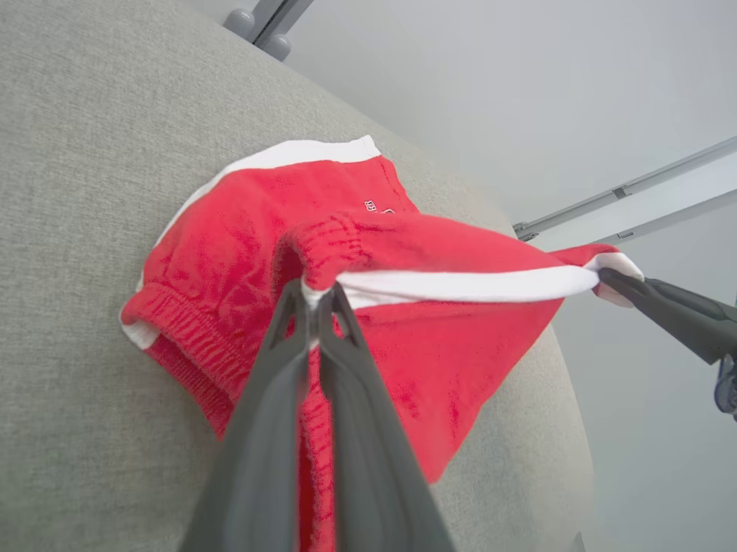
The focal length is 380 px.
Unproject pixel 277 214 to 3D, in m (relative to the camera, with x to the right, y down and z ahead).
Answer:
(-0.053, -0.036, 0.212)

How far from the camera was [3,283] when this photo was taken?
4.76 inches

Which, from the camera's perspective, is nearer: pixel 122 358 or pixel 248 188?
pixel 122 358

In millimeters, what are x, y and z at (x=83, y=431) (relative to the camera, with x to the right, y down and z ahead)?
(-107, 59, 127)

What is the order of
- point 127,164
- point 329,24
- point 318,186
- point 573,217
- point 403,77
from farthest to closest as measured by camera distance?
point 573,217 > point 403,77 > point 329,24 > point 318,186 > point 127,164

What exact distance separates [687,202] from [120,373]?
129.0 cm

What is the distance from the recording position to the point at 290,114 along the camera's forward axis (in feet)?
0.96

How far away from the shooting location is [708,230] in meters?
0.98

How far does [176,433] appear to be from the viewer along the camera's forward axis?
0.498 feet

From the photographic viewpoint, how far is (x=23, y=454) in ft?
0.37

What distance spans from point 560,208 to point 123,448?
129.8 centimetres

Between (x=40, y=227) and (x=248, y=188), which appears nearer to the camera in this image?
(x=40, y=227)

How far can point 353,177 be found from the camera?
1.002ft

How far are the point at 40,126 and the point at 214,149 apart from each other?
89 millimetres

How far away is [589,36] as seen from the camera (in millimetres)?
672

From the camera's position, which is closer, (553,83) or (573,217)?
(553,83)

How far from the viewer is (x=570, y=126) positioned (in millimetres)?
883

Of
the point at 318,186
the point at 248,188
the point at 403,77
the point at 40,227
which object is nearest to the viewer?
the point at 40,227

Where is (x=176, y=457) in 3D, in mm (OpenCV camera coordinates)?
(-81, 77, 149)

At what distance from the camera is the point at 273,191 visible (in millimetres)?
227

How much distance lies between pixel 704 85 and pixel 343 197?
0.96 meters

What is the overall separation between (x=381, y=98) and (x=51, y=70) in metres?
0.64

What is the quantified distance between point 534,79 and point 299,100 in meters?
0.62
